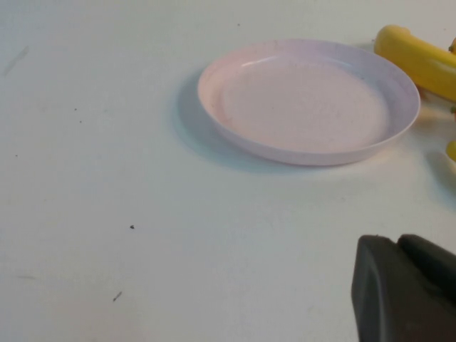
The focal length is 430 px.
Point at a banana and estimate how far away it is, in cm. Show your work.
Location: (420, 60)
Edges: (411, 78), (429, 43)
Size in the image = sqrt((429 - 411)^2 + (78 - 43)^2) = 39 px
True size ≈ 3.5 cm
Depth = focal length * true size / size in the image = 430 * 3.5 / 39 = 38.6 cm
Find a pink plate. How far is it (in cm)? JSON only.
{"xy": [306, 100], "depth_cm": 38.7}
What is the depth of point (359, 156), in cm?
31.7
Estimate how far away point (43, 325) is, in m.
0.232
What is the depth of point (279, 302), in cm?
24.3
